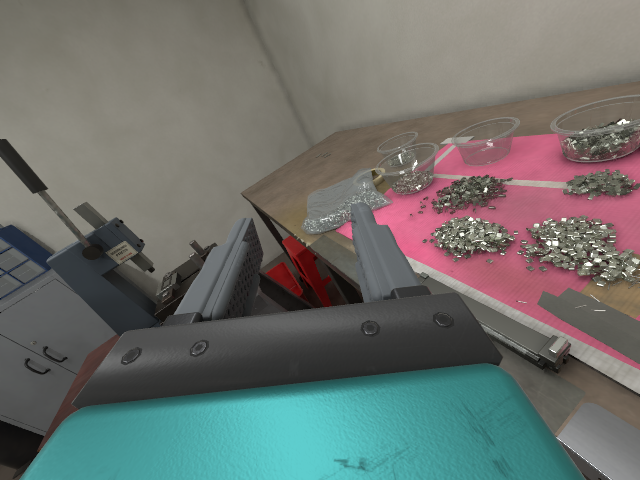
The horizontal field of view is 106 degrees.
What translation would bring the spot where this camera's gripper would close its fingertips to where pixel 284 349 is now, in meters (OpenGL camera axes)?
(0.001, -0.032, 0.095)

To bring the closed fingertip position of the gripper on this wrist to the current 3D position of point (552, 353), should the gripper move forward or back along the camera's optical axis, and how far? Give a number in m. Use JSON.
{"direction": "forward", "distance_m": 0.056}

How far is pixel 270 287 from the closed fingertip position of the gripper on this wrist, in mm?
956

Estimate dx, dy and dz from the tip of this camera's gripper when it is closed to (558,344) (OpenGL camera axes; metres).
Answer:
(0.215, -0.096, -0.056)

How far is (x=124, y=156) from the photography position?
1.55 meters

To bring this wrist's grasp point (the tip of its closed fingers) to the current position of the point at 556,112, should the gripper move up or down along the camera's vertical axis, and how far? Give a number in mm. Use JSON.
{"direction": "up", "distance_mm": 290}

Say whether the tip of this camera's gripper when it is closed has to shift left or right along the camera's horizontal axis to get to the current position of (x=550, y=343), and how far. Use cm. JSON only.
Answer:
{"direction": "right", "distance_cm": 21.8}

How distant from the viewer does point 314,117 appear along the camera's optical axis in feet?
5.77

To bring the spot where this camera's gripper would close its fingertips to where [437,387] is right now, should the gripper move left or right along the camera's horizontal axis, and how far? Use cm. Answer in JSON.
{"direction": "right", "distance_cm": 3.2}

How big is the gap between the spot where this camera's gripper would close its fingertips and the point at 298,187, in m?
0.89

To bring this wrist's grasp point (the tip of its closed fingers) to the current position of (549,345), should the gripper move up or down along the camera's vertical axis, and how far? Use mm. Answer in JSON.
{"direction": "down", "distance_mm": 101}

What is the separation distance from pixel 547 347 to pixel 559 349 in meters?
0.01

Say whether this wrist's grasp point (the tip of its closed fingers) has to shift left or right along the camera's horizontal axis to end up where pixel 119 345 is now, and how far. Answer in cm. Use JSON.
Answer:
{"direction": "left", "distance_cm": 4.4}

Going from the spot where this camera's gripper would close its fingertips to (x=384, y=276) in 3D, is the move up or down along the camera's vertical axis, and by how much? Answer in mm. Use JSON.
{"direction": "down", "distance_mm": 20}

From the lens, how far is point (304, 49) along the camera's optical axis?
138.3 cm

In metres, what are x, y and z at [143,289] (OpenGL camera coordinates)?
(-1.326, -0.372, -1.826)

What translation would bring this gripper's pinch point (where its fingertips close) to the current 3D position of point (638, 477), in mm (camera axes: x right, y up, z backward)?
(223, -165, -9)

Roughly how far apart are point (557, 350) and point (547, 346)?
1.3 centimetres

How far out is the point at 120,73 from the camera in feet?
4.71

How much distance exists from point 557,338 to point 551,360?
0.065 ft
